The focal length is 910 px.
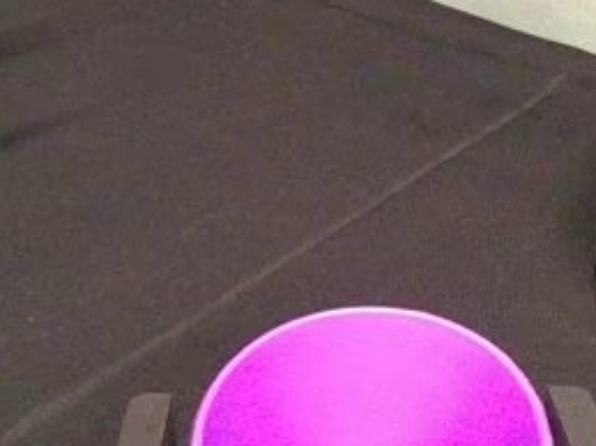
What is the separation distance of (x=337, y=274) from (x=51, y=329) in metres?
0.100

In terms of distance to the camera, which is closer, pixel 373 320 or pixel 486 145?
pixel 373 320

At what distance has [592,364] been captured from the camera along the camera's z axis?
0.927ft

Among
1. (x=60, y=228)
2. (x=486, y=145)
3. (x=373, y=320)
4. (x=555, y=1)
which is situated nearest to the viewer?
(x=373, y=320)

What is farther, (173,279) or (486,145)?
(486,145)

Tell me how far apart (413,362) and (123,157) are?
254 millimetres

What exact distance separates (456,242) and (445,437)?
171 millimetres

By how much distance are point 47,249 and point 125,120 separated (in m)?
0.097

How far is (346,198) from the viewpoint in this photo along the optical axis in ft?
1.186

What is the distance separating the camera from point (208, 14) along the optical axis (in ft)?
1.697

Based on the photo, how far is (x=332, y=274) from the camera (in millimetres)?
325

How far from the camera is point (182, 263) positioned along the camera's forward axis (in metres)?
0.335

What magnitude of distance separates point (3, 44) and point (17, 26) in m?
0.025

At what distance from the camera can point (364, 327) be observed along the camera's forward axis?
166 millimetres

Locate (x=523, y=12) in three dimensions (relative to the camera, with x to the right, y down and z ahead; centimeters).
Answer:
(20.8, -19.4, 82.0)

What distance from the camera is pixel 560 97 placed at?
0.412 m

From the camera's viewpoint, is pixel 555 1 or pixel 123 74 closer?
pixel 123 74

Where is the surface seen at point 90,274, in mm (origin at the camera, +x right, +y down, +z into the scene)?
(-75, 18, 332)

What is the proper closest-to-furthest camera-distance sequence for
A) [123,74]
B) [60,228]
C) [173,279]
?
[173,279] → [60,228] → [123,74]

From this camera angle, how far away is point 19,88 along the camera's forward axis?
1.492ft

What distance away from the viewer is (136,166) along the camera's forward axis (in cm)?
39.0

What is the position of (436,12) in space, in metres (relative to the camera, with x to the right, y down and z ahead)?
(0.077, -0.118, 0.498)

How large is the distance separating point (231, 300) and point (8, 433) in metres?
0.084
